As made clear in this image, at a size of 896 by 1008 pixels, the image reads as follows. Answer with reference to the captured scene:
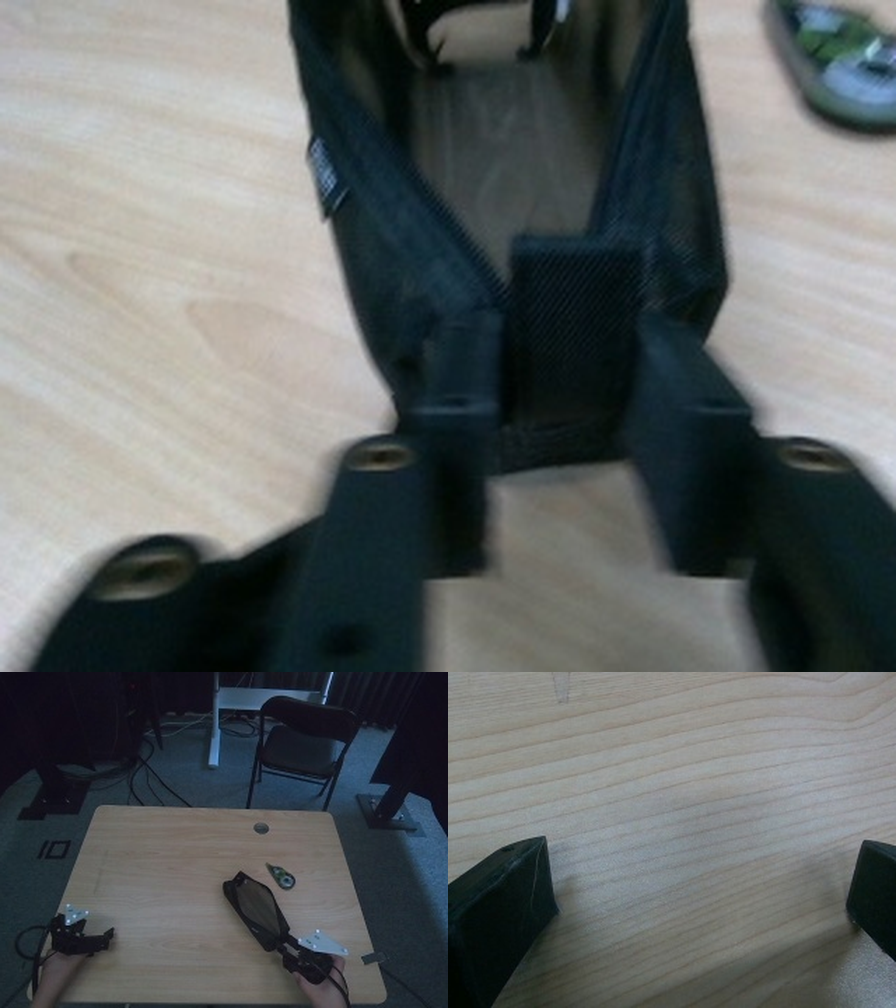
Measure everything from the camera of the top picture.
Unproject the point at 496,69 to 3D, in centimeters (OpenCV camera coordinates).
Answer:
(2.1, -11.4, 25.9)

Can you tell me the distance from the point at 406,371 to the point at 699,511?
0.199 feet

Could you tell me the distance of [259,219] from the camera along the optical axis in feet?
0.741

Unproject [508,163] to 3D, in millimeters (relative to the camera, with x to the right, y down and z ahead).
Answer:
(22, -62, 219)

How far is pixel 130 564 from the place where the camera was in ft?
0.204

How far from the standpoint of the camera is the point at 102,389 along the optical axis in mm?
189

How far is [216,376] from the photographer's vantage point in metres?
0.186

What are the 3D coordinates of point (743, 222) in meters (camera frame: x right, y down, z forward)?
(0.097, -0.037, 0.191)

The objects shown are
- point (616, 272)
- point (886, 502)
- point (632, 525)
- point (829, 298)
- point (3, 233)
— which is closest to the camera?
point (886, 502)

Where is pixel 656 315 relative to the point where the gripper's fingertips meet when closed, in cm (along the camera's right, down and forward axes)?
(1.5, -1.0, -1.6)

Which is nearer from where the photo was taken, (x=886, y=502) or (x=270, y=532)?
(x=886, y=502)

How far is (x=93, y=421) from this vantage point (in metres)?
0.183

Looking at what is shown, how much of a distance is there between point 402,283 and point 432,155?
0.136 metres

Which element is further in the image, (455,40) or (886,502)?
(455,40)

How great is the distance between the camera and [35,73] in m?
0.317

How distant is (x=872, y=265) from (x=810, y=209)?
0.028 m

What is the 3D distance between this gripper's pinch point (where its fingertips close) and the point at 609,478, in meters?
0.050

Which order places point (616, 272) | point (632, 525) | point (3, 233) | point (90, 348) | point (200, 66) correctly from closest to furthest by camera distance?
point (616, 272) < point (632, 525) < point (90, 348) < point (3, 233) < point (200, 66)

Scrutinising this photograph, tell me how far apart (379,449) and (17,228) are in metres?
0.235

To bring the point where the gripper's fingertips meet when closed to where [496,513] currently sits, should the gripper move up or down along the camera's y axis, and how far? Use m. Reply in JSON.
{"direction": "down", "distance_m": 0.036}

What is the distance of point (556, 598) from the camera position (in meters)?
0.133

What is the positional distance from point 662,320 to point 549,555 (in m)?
0.071

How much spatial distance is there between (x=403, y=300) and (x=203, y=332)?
4.46 inches

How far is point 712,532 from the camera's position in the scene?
2.95 inches

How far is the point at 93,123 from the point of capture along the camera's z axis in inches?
11.06

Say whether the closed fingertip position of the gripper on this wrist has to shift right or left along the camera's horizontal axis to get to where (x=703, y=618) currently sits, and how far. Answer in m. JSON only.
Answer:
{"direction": "right", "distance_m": 0.036}

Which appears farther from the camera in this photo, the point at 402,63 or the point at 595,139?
the point at 402,63
